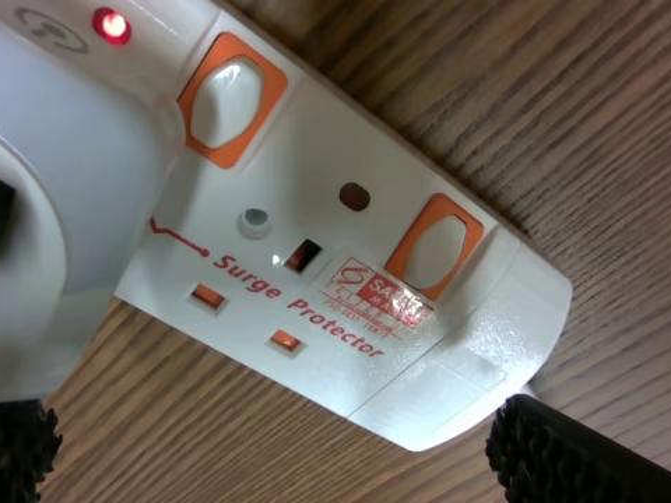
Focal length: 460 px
the red light located at 111,23 in-plane TCP correction: 29 mm left and 74 mm up
TCP to the red light located at 111,23 along tool axis: 14 mm
